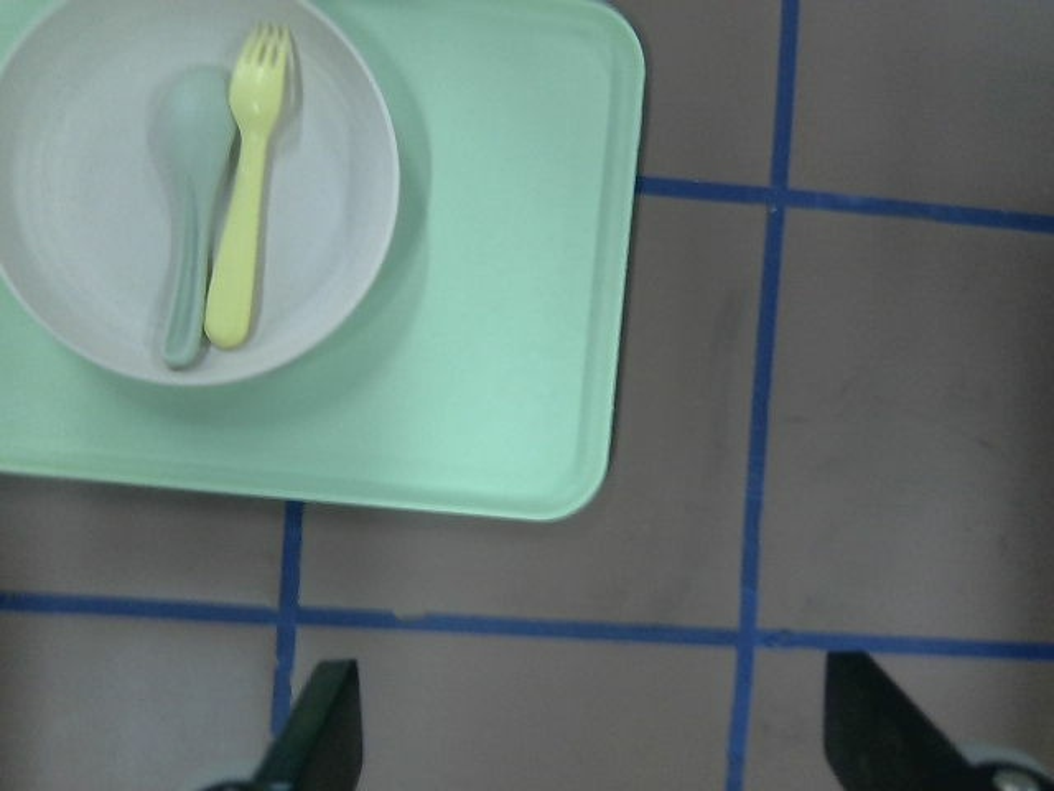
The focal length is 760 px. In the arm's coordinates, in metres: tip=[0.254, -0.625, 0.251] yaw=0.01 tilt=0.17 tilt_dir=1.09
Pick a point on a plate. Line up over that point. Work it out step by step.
Plate: pixel (86, 221)
Where the gripper would land: (521, 528)
Gap right in the image ≈ -0.218 m
Gap up in the image ≈ 0.162 m
Image right, in the arm's axes = (cos(yaw), sin(yaw)) = (cos(0.01), sin(0.01)) = (1.000, 0.010)
Image up, in the arm's axes = (-sin(yaw), cos(yaw)) = (-0.010, 1.000)
Move = gap right · image right + gap up · image up = -0.218 · (1.000, 0.010) + 0.162 · (-0.010, 1.000) = (-0.220, 0.160) m
Goal = tip + move = (0.254, -0.625) + (-0.220, 0.160) = (0.034, -0.465) m
Distance to move = √((-0.220)² + 0.160²) = 0.272 m
Lined up to begin with (within 0.02 m)? 0.272 ≥ 0.02, so no
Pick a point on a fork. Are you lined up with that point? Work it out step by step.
Fork: pixel (257, 81)
Where the gripper would land: (521, 528)
Gap right in the image ≈ -0.128 m
Gap up in the image ≈ 0.227 m
Image right, in the arm's axes = (cos(yaw), sin(yaw)) = (cos(0.01), sin(0.01)) = (1.000, 0.010)
Image up, in the arm's axes = (-sin(yaw), cos(yaw)) = (-0.010, 1.000)
Move = gap right · image right + gap up · image up = -0.128 · (1.000, 0.010) + 0.227 · (-0.010, 1.000) = (-0.130, 0.226) m
Goal = tip + move = (0.254, -0.625) + (-0.130, 0.226) = (0.124, -0.399) m
Distance to move = √((-0.130)² + 0.226²) = 0.261 m
Lined up (within 0.02 m)? 0.261 ≥ 0.02, so no
